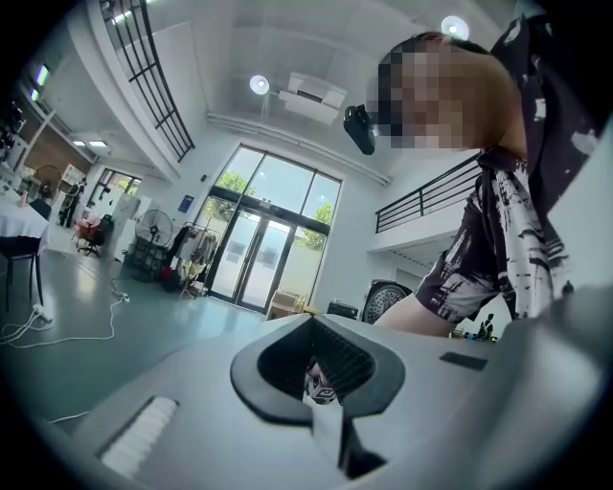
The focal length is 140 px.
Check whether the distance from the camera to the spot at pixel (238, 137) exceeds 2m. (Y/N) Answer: Y
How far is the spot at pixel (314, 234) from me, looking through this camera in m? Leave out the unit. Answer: 3.90
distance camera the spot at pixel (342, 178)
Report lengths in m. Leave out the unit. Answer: 4.31
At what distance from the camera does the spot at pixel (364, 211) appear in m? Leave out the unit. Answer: 4.10
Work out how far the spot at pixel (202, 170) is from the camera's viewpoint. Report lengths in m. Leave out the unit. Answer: 3.15
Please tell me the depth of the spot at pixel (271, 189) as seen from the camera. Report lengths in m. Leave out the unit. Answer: 3.83
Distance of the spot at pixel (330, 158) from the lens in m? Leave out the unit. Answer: 3.92
